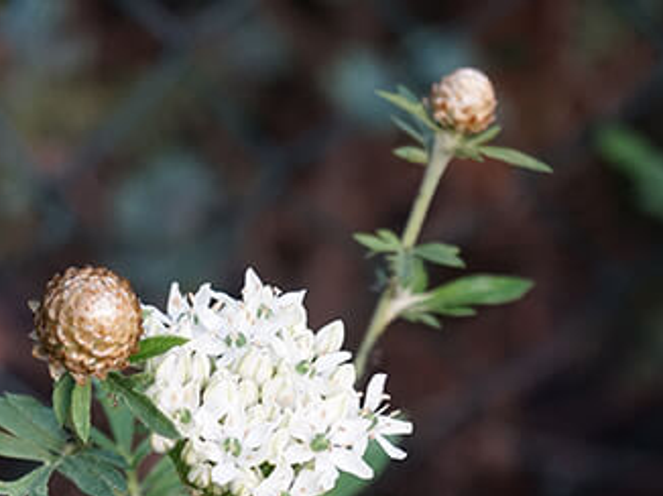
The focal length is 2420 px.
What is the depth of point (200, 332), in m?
0.40
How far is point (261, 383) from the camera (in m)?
0.40
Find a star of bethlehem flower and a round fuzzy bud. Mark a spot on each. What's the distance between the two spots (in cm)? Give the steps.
Star of bethlehem flower: at (265, 405), depth ≈ 39.6 cm
Round fuzzy bud: at (86, 322), depth ≈ 37.5 cm
Gap across the image ≈ 3.2 cm
Depth gap = 39.6 - 37.5 = 2.1 cm
Straight-line distance = sqrt(gap across the image^2 + depth gap^2) = sqrt(3.2^2 + 2.1^2) = 3.8 cm
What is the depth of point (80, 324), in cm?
37.5
